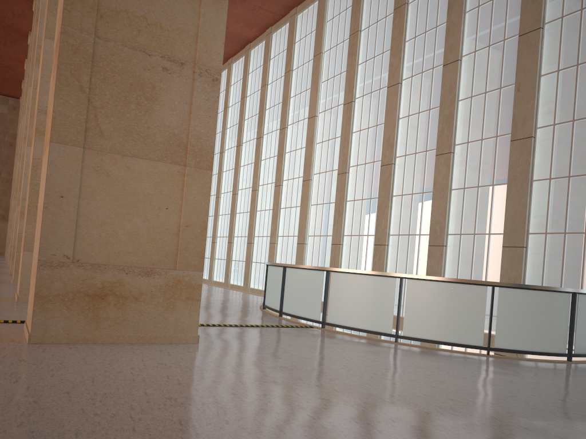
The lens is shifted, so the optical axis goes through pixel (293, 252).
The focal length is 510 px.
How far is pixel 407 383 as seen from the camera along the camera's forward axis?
8164 mm

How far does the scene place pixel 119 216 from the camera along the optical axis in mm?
9459

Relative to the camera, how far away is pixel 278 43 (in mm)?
32585

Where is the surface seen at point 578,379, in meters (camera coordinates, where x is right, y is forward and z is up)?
(5.60, 9.94, -2.49)

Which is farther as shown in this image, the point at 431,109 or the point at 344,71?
the point at 344,71

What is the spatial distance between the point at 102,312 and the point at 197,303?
1832mm

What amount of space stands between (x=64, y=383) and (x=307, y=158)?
22.9 meters

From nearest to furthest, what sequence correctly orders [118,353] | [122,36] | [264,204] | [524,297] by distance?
1. [118,353]
2. [122,36]
3. [524,297]
4. [264,204]

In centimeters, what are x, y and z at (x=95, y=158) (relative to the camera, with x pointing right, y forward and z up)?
(-360, 923, 172)

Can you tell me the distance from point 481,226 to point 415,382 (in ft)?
35.3

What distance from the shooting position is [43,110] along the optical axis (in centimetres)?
1465

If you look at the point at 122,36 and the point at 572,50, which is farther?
the point at 572,50

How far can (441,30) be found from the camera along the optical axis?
790 inches

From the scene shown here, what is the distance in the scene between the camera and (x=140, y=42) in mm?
9579

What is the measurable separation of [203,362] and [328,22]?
79.2 ft

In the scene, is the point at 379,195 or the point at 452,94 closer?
the point at 452,94

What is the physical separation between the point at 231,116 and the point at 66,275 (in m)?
31.4

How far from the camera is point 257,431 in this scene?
5.25 meters

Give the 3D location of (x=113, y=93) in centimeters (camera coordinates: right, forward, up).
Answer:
(-332, 936, 295)

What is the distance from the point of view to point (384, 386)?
781 centimetres

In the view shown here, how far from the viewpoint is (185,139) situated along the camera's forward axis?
10055mm

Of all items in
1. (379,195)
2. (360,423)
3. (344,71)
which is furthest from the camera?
(344,71)

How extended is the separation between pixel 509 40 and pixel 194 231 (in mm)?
13559
